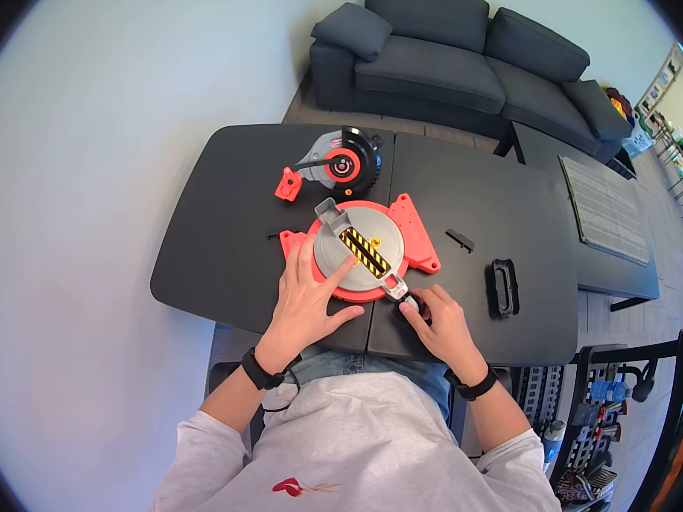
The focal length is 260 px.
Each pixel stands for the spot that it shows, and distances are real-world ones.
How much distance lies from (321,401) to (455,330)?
242mm

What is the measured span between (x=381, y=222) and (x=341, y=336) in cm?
20.7

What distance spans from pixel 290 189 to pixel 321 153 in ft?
0.296

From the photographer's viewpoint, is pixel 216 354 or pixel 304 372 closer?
pixel 304 372

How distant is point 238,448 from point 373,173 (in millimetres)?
505

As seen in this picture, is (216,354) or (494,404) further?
(216,354)

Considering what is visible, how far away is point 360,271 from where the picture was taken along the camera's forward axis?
0.419m

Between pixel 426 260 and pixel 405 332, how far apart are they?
0.126 meters

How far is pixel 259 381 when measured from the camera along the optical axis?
1.014 feet

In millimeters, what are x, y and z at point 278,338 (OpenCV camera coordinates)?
(-84, 109, 330)

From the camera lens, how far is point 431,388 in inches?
17.46

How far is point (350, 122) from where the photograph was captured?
139.3cm

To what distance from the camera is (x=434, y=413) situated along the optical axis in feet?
1.247

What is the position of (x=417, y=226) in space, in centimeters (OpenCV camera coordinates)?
(13.2, -5.1, 44.1)

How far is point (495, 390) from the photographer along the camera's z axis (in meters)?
0.304

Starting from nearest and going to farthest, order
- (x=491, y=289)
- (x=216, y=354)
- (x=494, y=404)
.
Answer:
(x=494, y=404)
(x=491, y=289)
(x=216, y=354)

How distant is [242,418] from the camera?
310mm

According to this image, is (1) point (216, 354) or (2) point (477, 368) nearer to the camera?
(2) point (477, 368)

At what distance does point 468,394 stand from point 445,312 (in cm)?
13.8

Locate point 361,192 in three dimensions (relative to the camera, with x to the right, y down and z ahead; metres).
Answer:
(0.037, -0.118, 0.481)

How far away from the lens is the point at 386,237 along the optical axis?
1.418 ft

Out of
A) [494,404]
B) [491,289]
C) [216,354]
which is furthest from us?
[216,354]

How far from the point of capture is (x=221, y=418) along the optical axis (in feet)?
0.988
